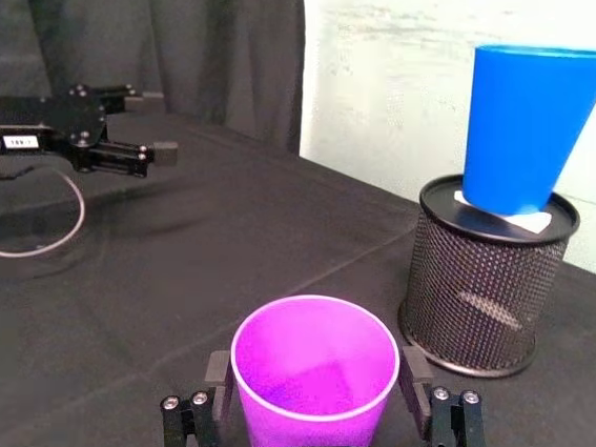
[request] Is the white card at (521, 220) further away from the camera than the surface at (237, 49)? Yes or no?
[reply] no
[request] Is the surface at (290, 441) further away from the camera than the surface at (62, 312)? Yes or no?
[reply] no
[request] Is the surface at (50, 395) further away from the camera than the surface at (394, 124)? Yes or no?
[reply] no
[request] Is the surface at (159, 245) further away from the camera than the surface at (486, 371)? Yes or no?
[reply] yes
